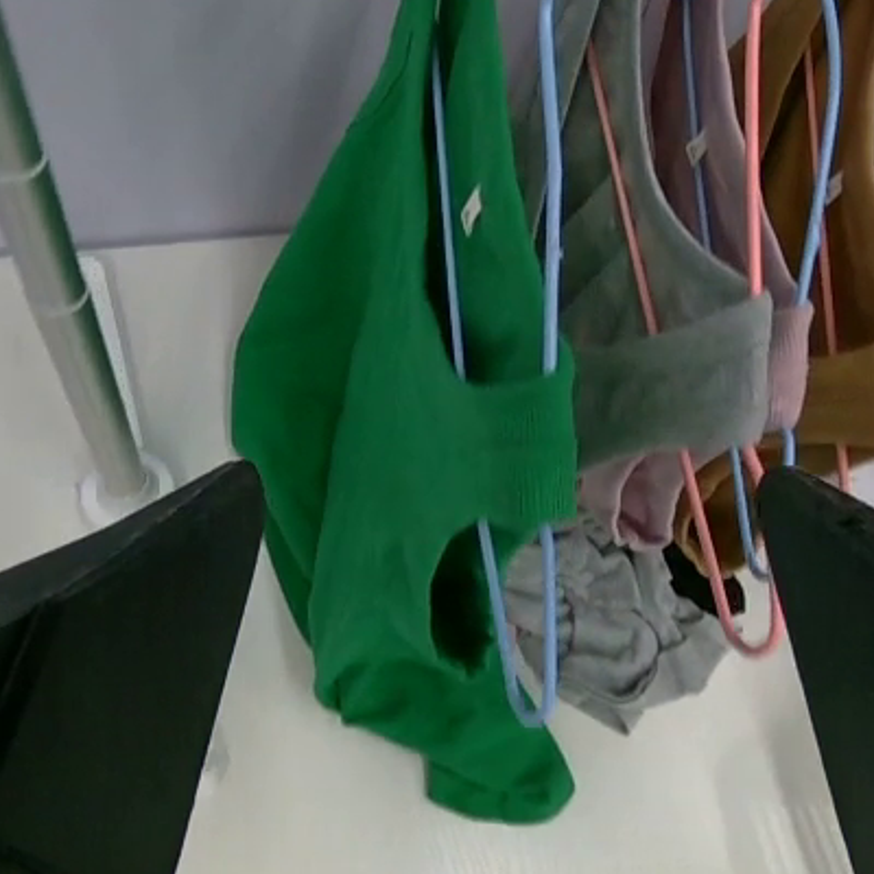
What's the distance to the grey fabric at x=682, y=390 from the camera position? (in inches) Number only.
12.5
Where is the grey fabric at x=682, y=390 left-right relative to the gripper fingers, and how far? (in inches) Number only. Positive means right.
+2.3
